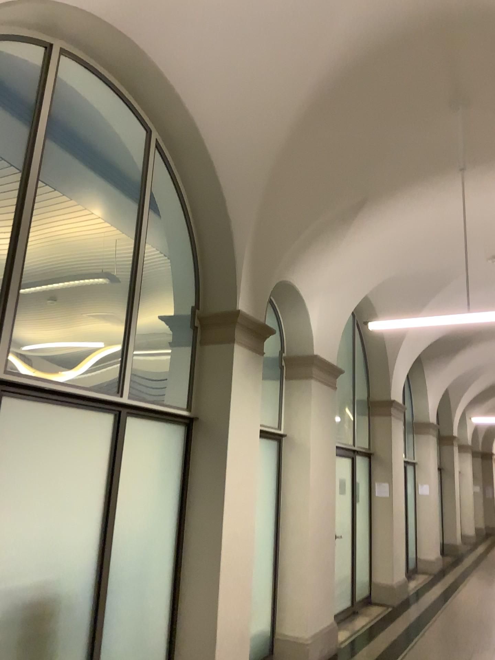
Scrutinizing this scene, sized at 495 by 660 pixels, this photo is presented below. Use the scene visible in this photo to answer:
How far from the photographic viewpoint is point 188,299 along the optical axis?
15.7 ft

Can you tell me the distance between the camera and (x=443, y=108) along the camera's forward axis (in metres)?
4.42

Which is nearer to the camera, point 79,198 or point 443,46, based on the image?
point 79,198

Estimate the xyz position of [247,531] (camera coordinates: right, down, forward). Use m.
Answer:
(0.01, 1.66, 4.38)

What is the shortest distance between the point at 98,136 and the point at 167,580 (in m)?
3.52

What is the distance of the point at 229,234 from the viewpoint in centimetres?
450

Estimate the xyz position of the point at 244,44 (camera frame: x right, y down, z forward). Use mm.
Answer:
(-10, -1856, 3646)

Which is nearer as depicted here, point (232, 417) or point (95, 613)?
point (95, 613)

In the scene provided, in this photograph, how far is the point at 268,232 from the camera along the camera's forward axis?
472 centimetres

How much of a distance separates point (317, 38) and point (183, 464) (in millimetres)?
3212

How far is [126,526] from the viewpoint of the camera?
3615 millimetres

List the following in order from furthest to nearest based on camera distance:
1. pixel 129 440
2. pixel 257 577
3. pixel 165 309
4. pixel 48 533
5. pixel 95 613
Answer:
1. pixel 257 577
2. pixel 165 309
3. pixel 129 440
4. pixel 95 613
5. pixel 48 533

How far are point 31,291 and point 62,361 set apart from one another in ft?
1.51

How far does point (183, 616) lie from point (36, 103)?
356 centimetres

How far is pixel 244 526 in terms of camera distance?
437cm

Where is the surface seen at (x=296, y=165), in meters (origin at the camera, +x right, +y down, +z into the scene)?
(0.41, -1.29, 4.48)

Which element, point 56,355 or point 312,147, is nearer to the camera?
point 56,355

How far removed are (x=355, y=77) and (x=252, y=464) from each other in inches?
122

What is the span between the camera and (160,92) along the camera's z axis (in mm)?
3854

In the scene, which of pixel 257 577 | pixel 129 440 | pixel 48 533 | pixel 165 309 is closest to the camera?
pixel 48 533

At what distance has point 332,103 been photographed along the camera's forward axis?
13.5ft

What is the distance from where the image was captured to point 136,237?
397 cm

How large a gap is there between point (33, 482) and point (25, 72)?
2816mm
